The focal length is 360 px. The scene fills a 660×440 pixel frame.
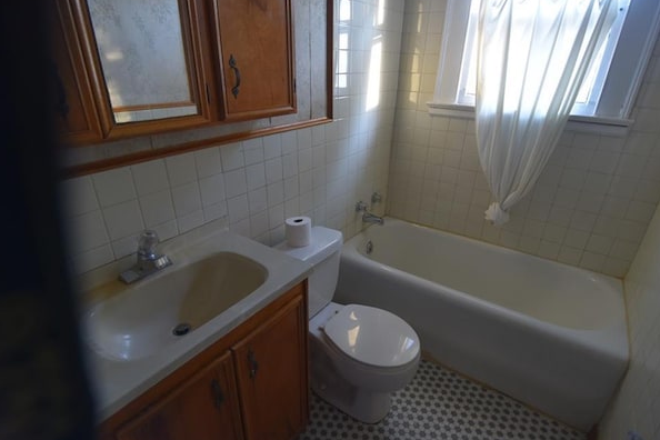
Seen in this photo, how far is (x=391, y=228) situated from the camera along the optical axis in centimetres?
237

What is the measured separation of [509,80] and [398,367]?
1.38 m

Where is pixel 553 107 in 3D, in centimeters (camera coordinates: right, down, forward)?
(99, -50, 160)

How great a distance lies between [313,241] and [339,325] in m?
0.36

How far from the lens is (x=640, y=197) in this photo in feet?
5.40

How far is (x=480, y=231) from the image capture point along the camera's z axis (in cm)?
216

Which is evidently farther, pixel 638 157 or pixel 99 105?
pixel 638 157

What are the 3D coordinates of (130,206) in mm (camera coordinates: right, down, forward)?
(-584, -40, 1040)

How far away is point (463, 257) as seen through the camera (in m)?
2.22

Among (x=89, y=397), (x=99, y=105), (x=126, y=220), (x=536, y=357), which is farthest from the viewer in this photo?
(x=536, y=357)

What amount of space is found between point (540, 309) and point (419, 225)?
2.73ft

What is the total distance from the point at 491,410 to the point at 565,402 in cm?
29

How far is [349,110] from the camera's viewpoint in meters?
1.78

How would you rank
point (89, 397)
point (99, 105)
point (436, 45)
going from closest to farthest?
point (89, 397) → point (99, 105) → point (436, 45)

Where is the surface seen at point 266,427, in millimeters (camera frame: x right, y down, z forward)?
(-215, 697, 1188)

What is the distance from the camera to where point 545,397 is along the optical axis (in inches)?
61.0

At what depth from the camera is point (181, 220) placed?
1189 mm

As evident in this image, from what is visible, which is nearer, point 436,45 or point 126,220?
point 126,220

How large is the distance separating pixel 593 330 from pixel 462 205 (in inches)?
35.7

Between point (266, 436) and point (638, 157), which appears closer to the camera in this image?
point (266, 436)

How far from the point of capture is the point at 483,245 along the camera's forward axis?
215 centimetres

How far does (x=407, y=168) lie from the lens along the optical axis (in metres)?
2.28

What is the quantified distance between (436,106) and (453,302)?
1091 millimetres
